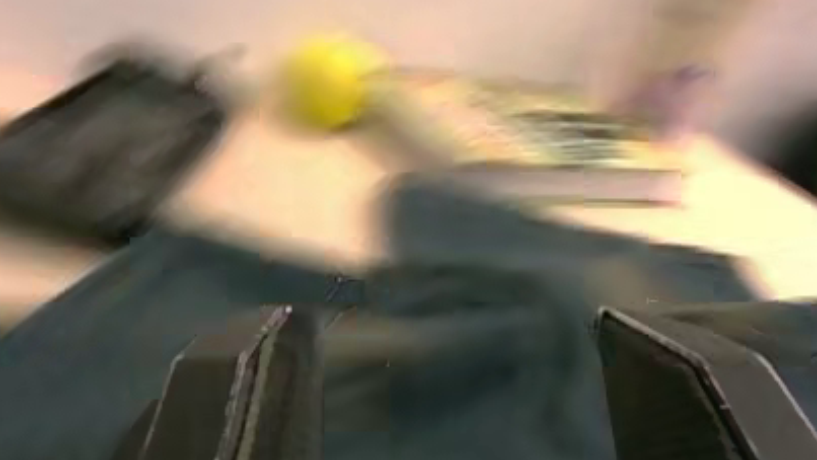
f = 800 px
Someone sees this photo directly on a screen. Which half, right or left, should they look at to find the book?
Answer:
right
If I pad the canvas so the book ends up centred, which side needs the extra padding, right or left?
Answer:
right
